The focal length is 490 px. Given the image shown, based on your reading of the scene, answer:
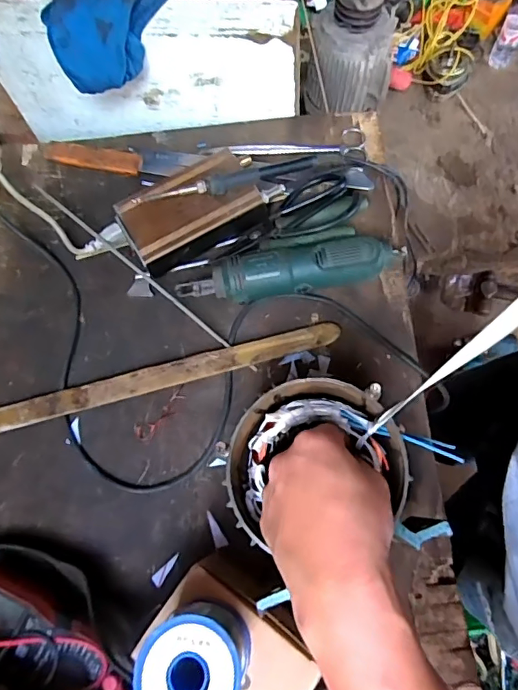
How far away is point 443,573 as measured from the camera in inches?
17.28

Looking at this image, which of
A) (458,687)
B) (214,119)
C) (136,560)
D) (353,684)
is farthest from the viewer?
(214,119)

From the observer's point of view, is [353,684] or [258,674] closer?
[353,684]

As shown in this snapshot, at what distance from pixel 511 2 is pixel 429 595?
1463 mm

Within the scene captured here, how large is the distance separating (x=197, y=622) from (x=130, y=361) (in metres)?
0.267

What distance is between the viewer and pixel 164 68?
1.718 ft

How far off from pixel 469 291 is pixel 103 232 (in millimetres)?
1063

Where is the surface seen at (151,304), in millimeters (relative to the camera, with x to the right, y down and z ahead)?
(-114, -44, 528)

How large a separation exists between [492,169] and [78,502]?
4.366ft

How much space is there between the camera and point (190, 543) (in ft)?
1.512

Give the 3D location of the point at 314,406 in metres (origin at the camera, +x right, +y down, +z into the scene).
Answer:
(0.043, 0.046, 0.378)

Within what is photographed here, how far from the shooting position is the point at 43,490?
0.480m

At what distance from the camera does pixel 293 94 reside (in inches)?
21.62

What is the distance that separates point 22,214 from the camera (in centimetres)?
54.5

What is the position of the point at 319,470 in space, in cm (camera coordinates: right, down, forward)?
(3.5, 7.2, 29.0)

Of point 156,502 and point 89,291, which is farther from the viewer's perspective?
point 89,291

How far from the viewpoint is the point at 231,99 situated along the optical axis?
1.850 ft

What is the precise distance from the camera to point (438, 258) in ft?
4.296

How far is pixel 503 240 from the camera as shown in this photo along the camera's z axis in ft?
4.128

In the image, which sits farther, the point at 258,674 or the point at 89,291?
the point at 89,291

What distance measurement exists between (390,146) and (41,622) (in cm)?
129.9

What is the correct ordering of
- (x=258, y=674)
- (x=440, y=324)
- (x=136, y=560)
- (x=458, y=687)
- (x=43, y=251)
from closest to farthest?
1. (x=258, y=674)
2. (x=458, y=687)
3. (x=136, y=560)
4. (x=43, y=251)
5. (x=440, y=324)

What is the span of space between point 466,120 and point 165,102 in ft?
3.514
